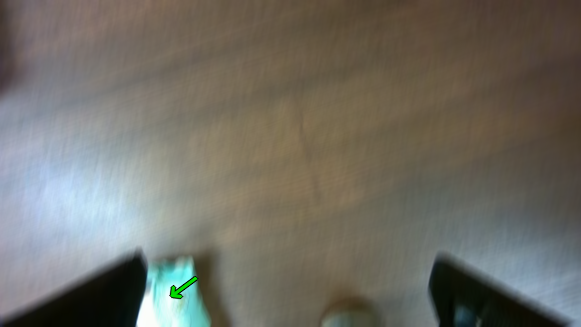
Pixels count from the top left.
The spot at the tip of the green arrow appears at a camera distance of 215 millimeters.
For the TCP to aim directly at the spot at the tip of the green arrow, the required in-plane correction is 85 millimeters left and 107 millimeters down.
